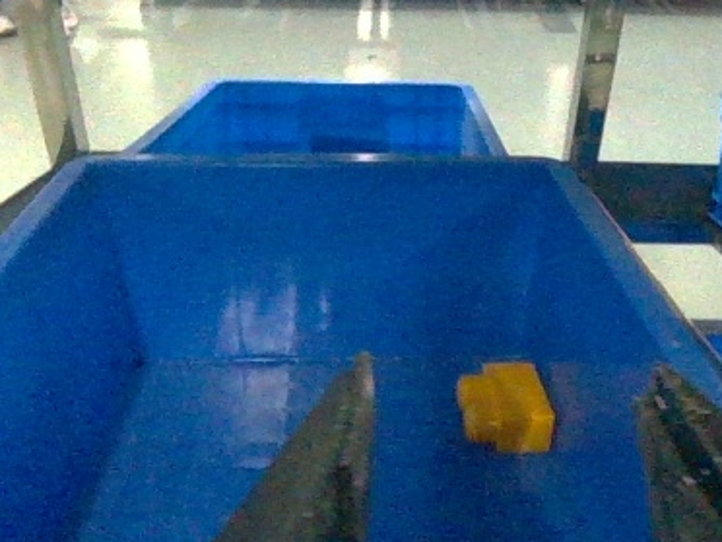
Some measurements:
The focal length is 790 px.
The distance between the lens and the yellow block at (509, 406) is 53cm.
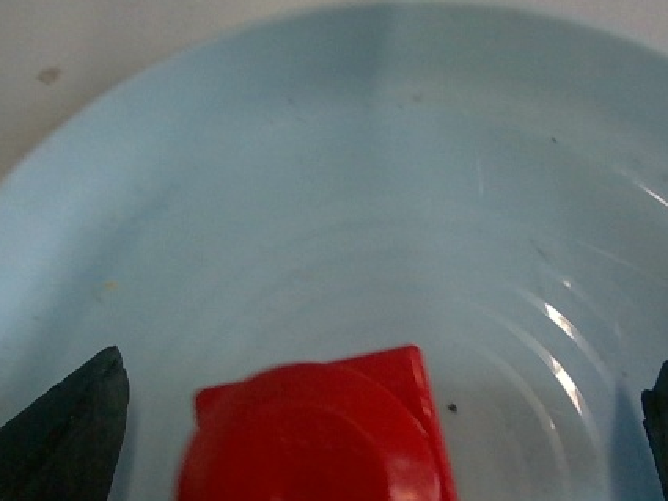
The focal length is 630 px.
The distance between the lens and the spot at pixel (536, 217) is 12cm.
